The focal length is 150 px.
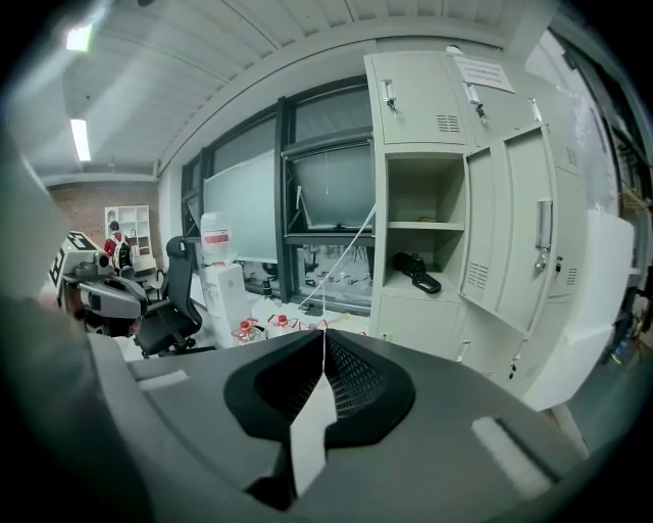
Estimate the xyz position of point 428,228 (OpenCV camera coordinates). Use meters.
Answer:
(0.321, -0.094, 0.437)

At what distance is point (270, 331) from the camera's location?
1050 millimetres

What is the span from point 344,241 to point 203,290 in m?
1.312

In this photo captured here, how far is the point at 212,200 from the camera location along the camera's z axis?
1.951 meters

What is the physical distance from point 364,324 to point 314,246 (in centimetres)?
83.9

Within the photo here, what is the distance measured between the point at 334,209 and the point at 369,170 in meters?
0.471

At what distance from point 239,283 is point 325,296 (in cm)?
83.8

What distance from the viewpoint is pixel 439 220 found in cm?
64.3

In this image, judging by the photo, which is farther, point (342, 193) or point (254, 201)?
point (254, 201)

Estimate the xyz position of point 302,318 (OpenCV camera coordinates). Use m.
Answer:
(-0.214, 0.520, 1.267)

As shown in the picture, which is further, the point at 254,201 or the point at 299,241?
the point at 254,201

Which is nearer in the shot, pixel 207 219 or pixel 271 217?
pixel 207 219

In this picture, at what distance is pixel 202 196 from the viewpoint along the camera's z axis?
6.589 feet

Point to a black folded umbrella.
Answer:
(418, 273)

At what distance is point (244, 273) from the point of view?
6.601 ft

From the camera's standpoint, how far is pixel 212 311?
1.164 meters

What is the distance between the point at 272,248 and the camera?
161.0 centimetres

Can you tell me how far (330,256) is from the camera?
4.763ft
